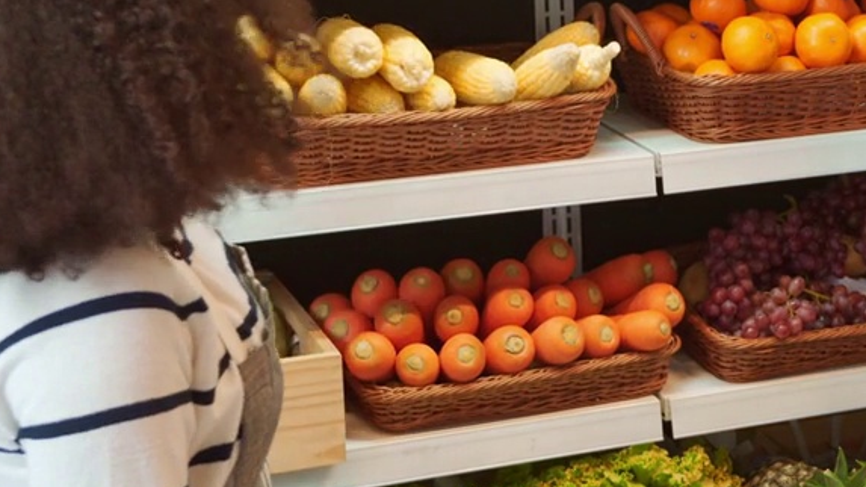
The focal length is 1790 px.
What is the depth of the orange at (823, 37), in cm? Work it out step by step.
Opposite edges: (794, 41), (853, 41)
Real size ≈ 9.5 cm
Size in pixels = 853 − 794 = 59 px
Distance = focal length × real size / size in pixels = 1790 × 9.5 / 59 = 288.2 cm
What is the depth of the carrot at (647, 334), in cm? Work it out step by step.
Opposite edges: (618, 331), (672, 331)
Real size ≈ 8.6 cm
Size in pixels = 672 − 618 = 54 px
Distance = focal length × real size / size in pixels = 1790 × 8.6 / 54 = 285.1 cm
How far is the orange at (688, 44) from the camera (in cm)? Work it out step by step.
Opposite edges: (661, 47), (720, 47)
Real size ≈ 9.5 cm
Size in pixels = 720 − 661 = 59 px
Distance = focal length × real size / size in pixels = 1790 × 9.5 / 59 = 288.2 cm
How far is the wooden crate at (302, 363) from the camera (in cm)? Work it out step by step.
Opposite edges: (271, 273), (281, 475)
Real size ≈ 29.6 cm
Size in pixels = √((281 − 271)² + (475 − 273)²) = 202 px
Distance = focal length × real size / size in pixels = 1790 × 29.6 / 202 = 262.3 cm
